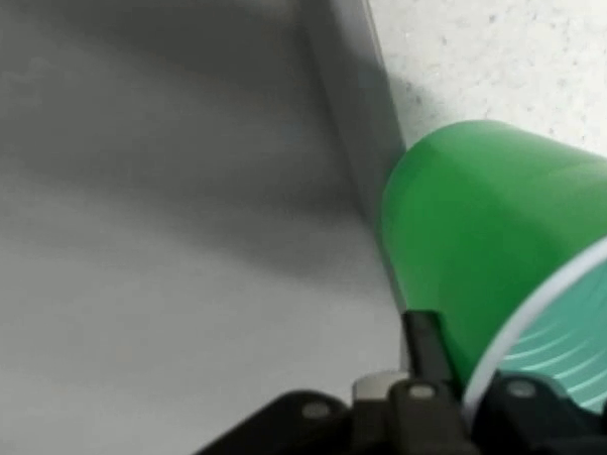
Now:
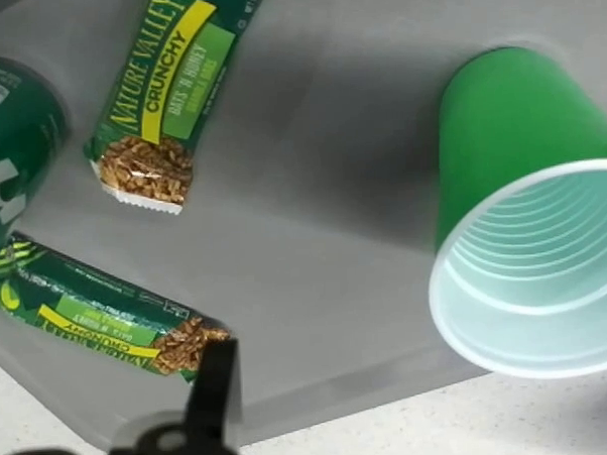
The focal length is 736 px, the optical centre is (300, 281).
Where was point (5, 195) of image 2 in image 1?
out of view
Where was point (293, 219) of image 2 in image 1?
out of view
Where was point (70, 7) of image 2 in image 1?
out of view
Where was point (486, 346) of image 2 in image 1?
out of view
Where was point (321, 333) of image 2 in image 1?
out of view
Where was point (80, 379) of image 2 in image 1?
out of view
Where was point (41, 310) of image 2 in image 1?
out of view
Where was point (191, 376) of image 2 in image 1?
out of view
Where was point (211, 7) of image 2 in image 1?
out of view
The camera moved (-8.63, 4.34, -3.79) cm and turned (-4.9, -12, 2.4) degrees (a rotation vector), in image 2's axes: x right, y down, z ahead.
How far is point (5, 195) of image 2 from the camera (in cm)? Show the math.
In image 1: out of view, so can't triangulate
Estimated depth ≈ 27.6 cm
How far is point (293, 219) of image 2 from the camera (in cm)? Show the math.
In image 1: out of view, so can't triangulate
Estimated depth ≈ 37.3 cm
